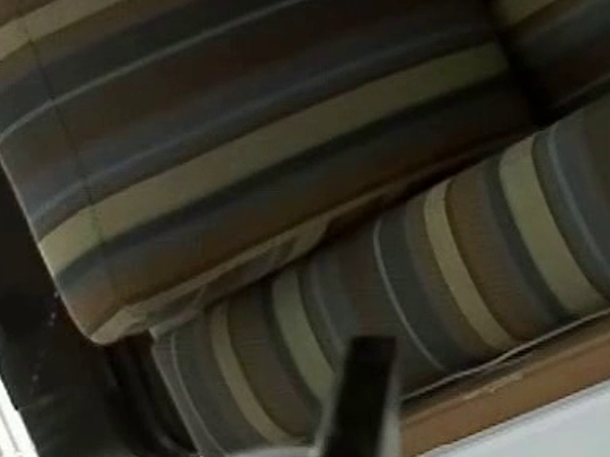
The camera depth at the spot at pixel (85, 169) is eighty-one centimetres.
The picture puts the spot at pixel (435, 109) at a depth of eighty-six centimetres.
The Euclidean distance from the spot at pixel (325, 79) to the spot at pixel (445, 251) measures fifteen centimetres.
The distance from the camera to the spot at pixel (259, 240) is eighty-two centimetres.
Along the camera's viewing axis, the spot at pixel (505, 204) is seventy-seven centimetres out.
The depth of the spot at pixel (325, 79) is eighty-four centimetres.
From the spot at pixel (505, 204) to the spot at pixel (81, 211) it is twenty-eight centimetres.
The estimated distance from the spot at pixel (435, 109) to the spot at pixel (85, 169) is twenty-five centimetres.
